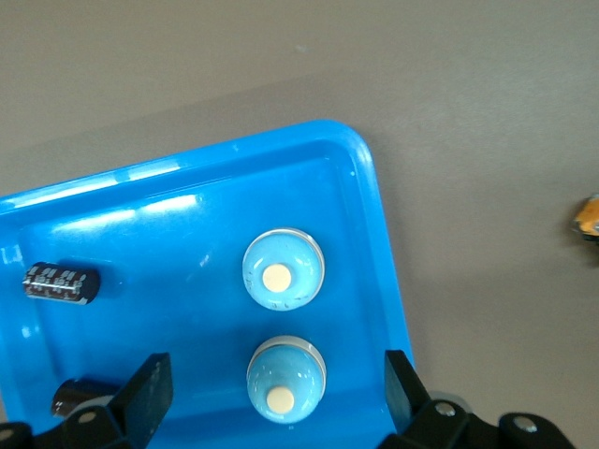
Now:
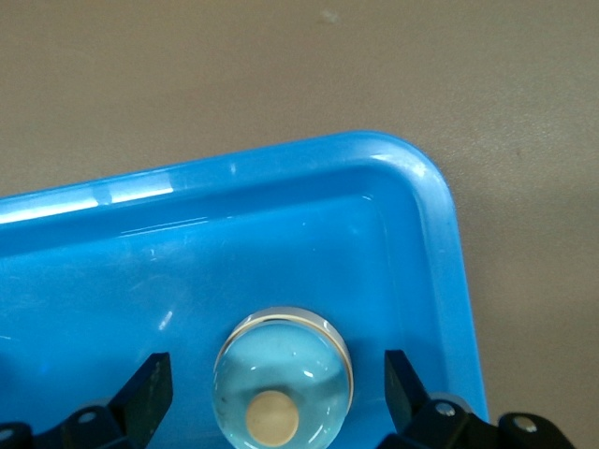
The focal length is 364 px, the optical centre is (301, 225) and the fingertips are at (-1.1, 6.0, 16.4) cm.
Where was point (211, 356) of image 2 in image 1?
[239, 261]
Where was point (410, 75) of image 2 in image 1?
[352, 83]
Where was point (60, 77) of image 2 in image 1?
[138, 93]
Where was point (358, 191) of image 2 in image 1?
[322, 156]
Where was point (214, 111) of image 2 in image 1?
[233, 110]
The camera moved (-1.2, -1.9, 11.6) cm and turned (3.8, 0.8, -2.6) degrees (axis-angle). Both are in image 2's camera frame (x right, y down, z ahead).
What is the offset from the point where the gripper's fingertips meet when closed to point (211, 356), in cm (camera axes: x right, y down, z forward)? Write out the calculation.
Same point in image 1: (239, 261)
Lens distortion: small
Corrected for the turn = (239, 261) rotated by (-3.8, -0.8, 2.6) degrees = (231, 283)
Parallax in y = 283 - 356 = -73 px
Pixels from centre = 283 - 225 = 58 px
Depth = (focal length · move down - pixels from centre · move ahead) / parallax = (364 · (-1.9) - 58 · 11.6) / (-73) = (-691.6 - 672.8) / (-73) = -1364.4 / (-73) = 18.7 cm
Right of the camera = (x - centre x) · depth / focal length = (211 - 301) · 18.7 / 364 = -4.6 cm
Down from the camera = (y - centre y) · depth / focal length = (356 - 225) · 18.7 / 364 = 6.7 cm
From the fingertips = (right, down, depth) - fingertips = (-4.6, 6.7, 18.7) - (-1.1, 6.0, 16.4) = (-3.5, 0.7, 2.3) cm
Between the fingers? no
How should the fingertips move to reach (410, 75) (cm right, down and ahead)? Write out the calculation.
Same point in image 1: (352, 83)
Lens distortion: small
Corrected for the turn = (352, 83) rotated by (-3.8, -0.8, 2.6) degrees = (351, 113)
Parallax in x = 351 - 410 = -59 px
Pixels from centre = 351 - 301 = 50 px
Depth = (focal length · move right - pixels from centre · move ahead) / parallax = (364 · (-1.2) - 50 · 11.6) / (-59) = (-436.8 - 580) / (-59) = -1016.8 / (-59) = 17.2 cm
Right of the camera = (x - centre x) · depth / focal length = (410 - 301) · 17.2 / 364 = 5.2 cm
Down from the camera = (y - centre y) · depth / focal length = (75 - 225) · 17.2 / 364 = -7.1 cm
From the fingertips = (right, down, depth) - fingertips = (5.2, -7.1, 17.2) - (-1.1, 6.0, 16.4) = (6.3, -13.1, 0.8) cm
Between the fingers? no
